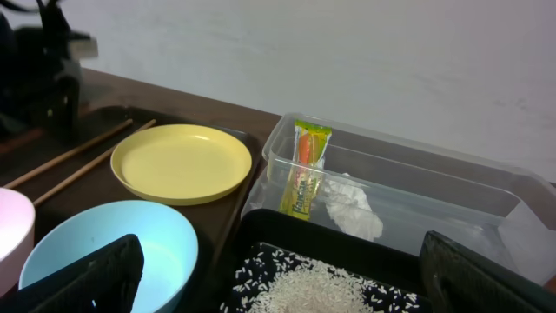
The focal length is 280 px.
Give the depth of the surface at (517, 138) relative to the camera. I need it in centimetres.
Approximately 53.0 centimetres
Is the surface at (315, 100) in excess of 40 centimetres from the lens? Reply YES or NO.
YES
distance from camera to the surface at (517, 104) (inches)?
Approximately 19.9 inches
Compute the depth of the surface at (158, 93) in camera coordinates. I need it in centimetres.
Approximately 62.1 centimetres
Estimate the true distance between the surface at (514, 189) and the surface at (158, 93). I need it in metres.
Approximately 0.645 metres
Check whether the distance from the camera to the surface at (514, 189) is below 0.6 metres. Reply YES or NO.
YES
